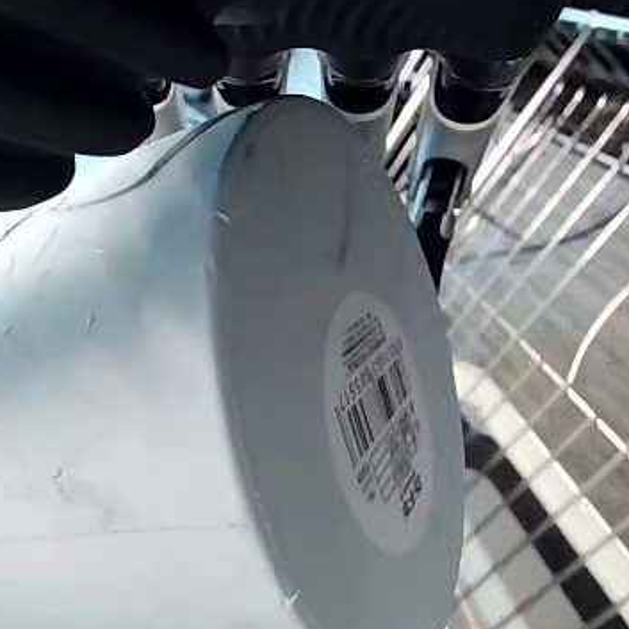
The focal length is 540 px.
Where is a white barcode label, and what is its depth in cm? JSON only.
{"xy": [383, 464], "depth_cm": 9.4}
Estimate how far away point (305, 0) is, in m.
0.062
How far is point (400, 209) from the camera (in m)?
0.120
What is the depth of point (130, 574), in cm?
7.0
